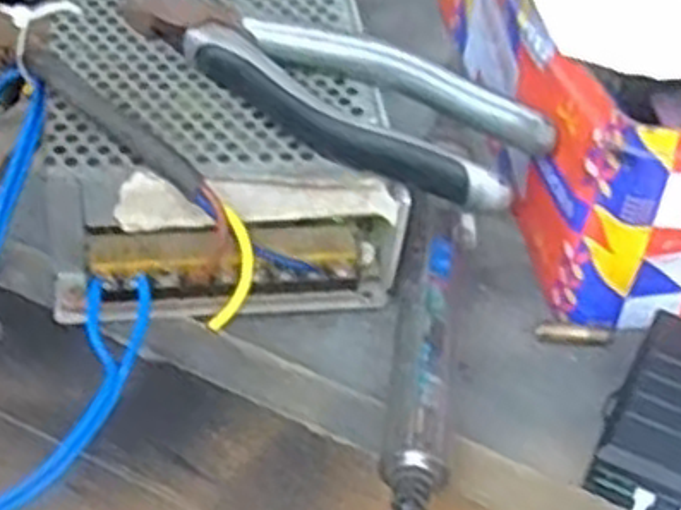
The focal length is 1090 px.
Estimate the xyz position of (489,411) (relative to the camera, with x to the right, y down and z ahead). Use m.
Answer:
(0.047, 0.049, 0.343)

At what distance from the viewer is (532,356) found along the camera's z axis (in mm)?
360

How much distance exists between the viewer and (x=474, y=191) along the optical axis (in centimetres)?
32.3

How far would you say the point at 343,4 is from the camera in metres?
0.410

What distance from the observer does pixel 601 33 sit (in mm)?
349

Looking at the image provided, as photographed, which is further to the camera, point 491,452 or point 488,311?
point 488,311

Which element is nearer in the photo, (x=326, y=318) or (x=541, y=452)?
(x=541, y=452)

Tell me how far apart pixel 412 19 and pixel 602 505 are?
0.273 meters

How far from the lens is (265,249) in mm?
353

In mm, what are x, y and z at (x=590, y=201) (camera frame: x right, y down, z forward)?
(78, -17, 339)

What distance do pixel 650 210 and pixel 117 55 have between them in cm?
18.4

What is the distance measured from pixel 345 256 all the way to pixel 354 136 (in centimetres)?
4.4

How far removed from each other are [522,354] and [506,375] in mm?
11

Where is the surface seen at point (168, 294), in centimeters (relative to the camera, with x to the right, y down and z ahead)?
(-5.5, 1.3, 35.1)

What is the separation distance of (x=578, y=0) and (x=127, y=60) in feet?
0.500

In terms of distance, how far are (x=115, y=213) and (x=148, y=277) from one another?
23 millimetres

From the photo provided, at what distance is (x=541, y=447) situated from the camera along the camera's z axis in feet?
1.090

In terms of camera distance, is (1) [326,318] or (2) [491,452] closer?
(2) [491,452]

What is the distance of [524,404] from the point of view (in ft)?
1.131

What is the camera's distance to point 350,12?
1.340ft

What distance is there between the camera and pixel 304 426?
1.098ft
